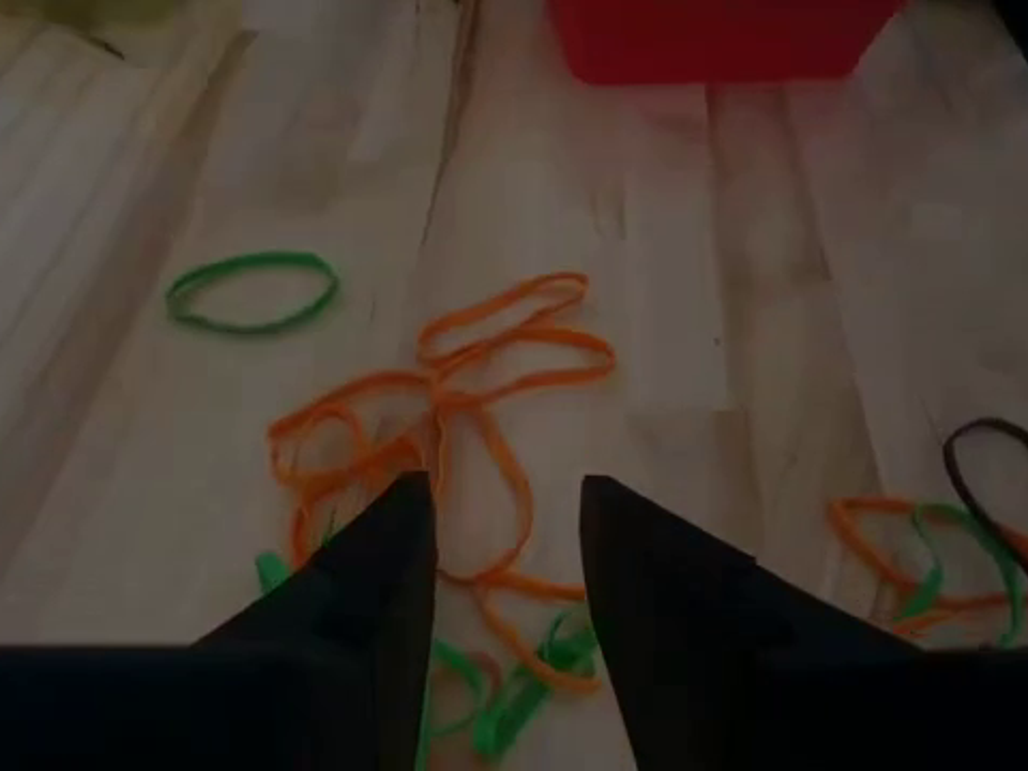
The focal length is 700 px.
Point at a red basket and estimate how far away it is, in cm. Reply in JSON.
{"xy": [635, 41], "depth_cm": 36.8}
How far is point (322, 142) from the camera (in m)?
0.36
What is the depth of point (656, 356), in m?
0.28
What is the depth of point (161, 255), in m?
0.31
